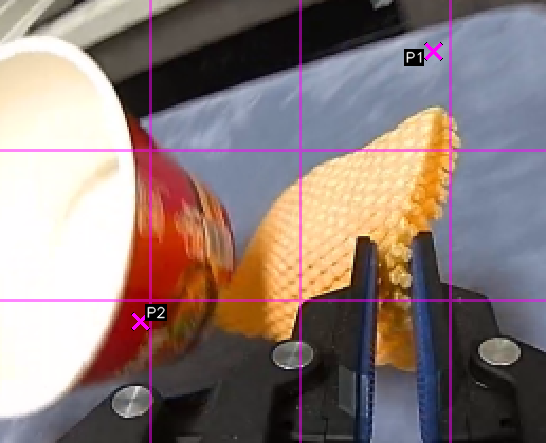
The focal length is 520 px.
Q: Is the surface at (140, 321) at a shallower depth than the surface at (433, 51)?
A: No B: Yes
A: B
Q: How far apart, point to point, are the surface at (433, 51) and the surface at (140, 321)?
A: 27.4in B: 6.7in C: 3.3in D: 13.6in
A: D
